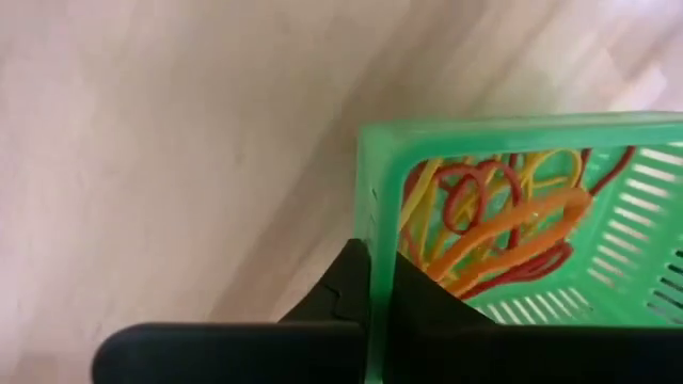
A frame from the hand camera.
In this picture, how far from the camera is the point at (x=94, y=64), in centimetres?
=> Approximately 10.0 cm
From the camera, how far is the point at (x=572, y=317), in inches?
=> Approximately 6.7 in
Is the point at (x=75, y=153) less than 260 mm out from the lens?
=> Yes
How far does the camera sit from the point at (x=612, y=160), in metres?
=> Approximately 0.160 m
